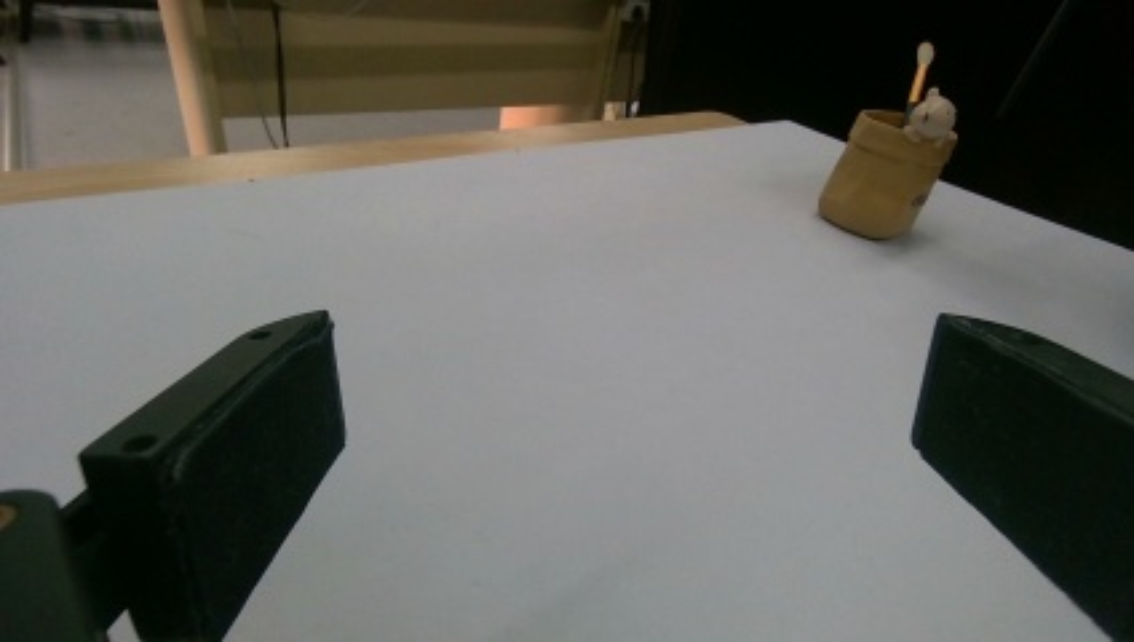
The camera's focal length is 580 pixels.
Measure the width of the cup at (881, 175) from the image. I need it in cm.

6.6 cm.

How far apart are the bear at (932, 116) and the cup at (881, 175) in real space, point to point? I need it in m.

0.048 m.

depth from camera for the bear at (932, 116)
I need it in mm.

377 mm.

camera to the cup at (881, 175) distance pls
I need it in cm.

41.1 cm.

